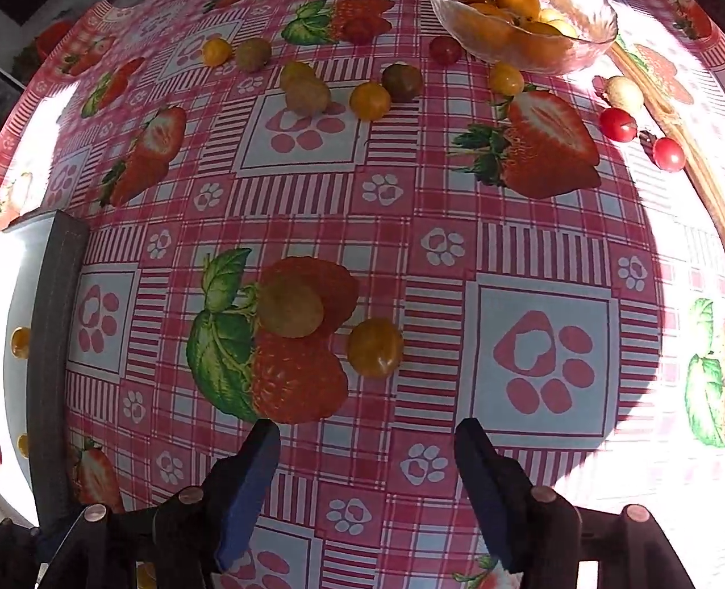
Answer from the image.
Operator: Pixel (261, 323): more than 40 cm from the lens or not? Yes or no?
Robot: no
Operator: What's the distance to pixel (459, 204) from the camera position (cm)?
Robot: 15.5
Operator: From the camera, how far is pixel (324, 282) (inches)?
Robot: 6.1
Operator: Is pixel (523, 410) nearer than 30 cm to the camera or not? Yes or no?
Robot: yes
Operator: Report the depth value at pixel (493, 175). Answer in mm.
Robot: 157
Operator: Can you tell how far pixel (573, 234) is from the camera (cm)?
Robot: 14.3
